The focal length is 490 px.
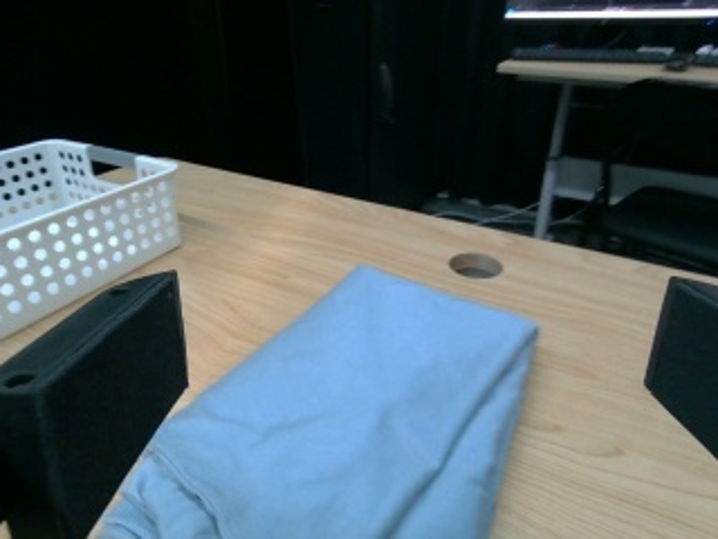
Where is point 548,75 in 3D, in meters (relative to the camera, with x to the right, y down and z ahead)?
(0.510, -0.522, 1.298)

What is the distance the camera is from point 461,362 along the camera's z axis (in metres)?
0.296

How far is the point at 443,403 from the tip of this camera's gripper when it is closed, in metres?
0.172

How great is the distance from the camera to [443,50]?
5.829 ft

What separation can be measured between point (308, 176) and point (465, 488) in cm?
155.7

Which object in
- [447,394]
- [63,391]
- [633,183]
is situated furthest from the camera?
[633,183]

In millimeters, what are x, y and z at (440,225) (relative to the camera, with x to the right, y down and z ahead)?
(92, -49, 547)

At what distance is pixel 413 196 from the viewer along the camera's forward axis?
202.6 cm

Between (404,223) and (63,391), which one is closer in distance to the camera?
(63,391)

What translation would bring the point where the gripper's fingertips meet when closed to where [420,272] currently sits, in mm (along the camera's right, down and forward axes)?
(47, -3, 341)

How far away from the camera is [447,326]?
1.070ft

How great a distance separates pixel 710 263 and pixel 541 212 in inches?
29.16

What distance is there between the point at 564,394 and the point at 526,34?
1662mm

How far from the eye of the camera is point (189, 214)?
57.0 cm

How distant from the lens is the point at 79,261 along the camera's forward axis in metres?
0.402

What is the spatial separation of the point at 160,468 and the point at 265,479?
0.167 ft

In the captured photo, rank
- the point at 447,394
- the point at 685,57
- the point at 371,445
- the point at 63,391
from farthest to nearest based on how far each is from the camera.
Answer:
1. the point at 685,57
2. the point at 447,394
3. the point at 371,445
4. the point at 63,391

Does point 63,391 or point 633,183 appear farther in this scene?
point 633,183

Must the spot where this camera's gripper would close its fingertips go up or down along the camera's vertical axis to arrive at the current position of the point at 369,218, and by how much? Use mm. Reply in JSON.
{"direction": "up", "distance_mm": 65}

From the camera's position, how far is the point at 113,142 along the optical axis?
131.9cm

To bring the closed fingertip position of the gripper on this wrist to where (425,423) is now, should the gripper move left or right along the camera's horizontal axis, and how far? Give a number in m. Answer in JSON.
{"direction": "right", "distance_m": 0.024}

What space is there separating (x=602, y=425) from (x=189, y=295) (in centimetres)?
32.8

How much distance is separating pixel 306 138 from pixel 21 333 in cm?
136.5

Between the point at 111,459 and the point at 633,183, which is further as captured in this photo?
the point at 633,183

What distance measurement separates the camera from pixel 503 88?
174.4 centimetres

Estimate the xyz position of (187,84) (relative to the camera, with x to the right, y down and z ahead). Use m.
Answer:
(-0.515, -0.557, 1.466)

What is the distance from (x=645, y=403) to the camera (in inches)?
12.00
